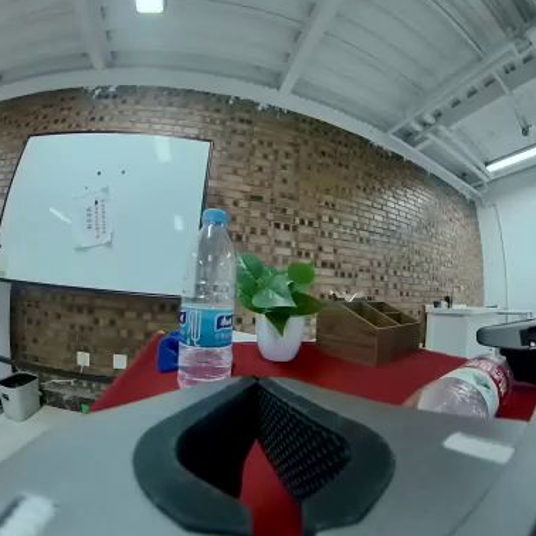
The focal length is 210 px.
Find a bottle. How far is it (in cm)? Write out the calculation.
Pixel: (207, 299)
Edge pixels: (184, 297), (235, 299)
Size in pixels = sqrt((235 - 184)^2 + (299 - 297)^2) = 51 px
True size ≈ 5.8 cm
Distance = focal length * true size / size in pixels = 210 * 5.8 / 51 = 23.9 cm
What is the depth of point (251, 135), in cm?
154.9
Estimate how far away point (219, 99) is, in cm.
150.5
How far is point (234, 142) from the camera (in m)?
1.503
